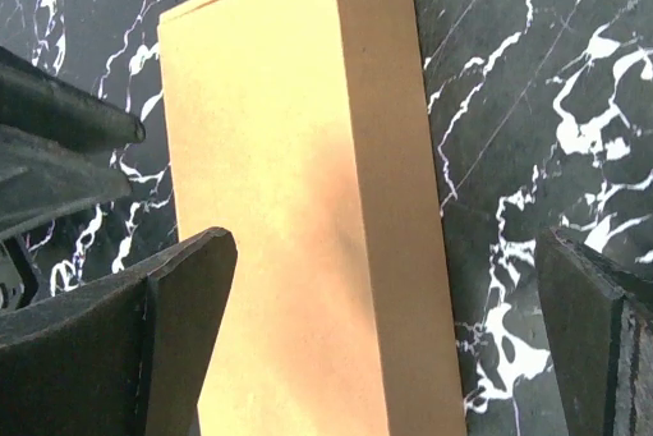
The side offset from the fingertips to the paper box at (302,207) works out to 28 mm to the left.
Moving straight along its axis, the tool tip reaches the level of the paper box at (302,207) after 28 mm.
